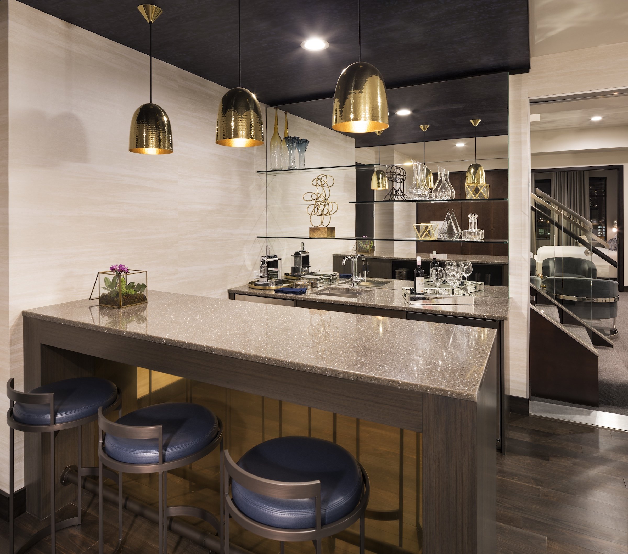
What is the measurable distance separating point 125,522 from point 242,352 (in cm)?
126

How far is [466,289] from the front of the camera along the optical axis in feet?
9.62

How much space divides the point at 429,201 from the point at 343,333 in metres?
1.76

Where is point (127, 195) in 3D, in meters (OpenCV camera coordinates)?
(-1.09, -0.48, 2.46)

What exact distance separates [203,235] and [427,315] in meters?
1.65

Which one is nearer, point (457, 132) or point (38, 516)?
point (38, 516)

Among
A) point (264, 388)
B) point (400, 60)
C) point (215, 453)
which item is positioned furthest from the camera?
point (400, 60)

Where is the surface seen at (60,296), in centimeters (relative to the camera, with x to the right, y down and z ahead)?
(-130, 10, 217)

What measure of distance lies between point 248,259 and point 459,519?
2737 mm

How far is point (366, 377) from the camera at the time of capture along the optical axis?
1164 millimetres

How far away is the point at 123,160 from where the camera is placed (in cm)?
243

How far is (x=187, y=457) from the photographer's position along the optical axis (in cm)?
140

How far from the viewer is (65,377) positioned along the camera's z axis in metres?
2.14

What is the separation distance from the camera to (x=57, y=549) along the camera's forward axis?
182cm

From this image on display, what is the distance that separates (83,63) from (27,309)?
130 cm

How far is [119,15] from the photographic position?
80.9 inches

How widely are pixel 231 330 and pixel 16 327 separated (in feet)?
3.78

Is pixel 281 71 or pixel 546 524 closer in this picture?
pixel 546 524

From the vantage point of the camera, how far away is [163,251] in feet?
8.96

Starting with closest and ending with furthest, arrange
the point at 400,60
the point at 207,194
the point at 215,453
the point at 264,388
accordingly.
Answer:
the point at 264,388 < the point at 215,453 < the point at 400,60 < the point at 207,194

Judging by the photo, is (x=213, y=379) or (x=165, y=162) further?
(x=165, y=162)

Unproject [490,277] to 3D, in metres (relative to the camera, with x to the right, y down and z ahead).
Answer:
(1.28, 0.00, 3.06)

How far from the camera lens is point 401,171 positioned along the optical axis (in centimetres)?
318
